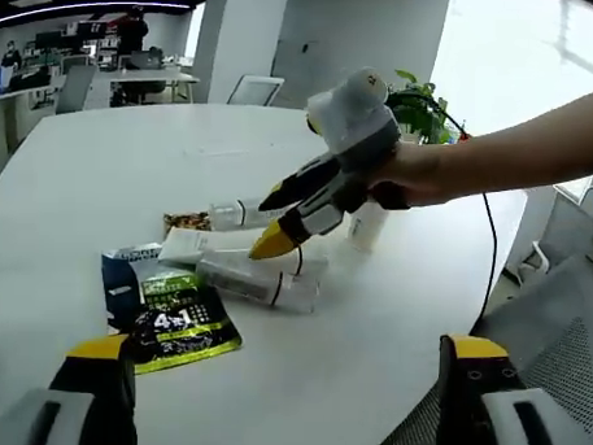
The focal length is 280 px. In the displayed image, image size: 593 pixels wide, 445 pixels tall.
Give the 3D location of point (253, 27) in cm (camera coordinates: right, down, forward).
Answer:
(-45.7, -213.5, 243.3)

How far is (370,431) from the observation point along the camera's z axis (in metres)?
0.171

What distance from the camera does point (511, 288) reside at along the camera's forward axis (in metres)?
1.751

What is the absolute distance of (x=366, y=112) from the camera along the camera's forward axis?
0.204 meters

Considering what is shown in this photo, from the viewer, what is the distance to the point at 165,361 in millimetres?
186

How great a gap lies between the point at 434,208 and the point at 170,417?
2.159 feet

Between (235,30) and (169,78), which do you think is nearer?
(169,78)

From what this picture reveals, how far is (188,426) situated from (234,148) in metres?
0.598

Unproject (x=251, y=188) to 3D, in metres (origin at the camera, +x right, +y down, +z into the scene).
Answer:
(-0.081, -0.060, 0.481)

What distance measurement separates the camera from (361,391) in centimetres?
20.6

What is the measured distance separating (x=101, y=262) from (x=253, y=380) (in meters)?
0.204

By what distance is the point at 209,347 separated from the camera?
0.212m

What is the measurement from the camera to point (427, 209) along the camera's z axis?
23.33 inches

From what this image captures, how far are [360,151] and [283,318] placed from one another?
0.174 metres

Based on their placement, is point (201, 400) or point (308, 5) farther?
point (308, 5)

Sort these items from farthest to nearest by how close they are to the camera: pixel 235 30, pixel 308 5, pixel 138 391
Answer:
pixel 308 5, pixel 235 30, pixel 138 391

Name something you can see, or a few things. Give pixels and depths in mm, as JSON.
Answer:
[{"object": "sachet", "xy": [173, 327], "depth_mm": 215}, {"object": "small potted plant", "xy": [421, 113], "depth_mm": 936}, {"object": "tubes", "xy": [257, 282], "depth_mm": 256}, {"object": "round white table", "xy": [62, 191], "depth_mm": 333}]

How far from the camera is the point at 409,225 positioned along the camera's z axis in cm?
50.1
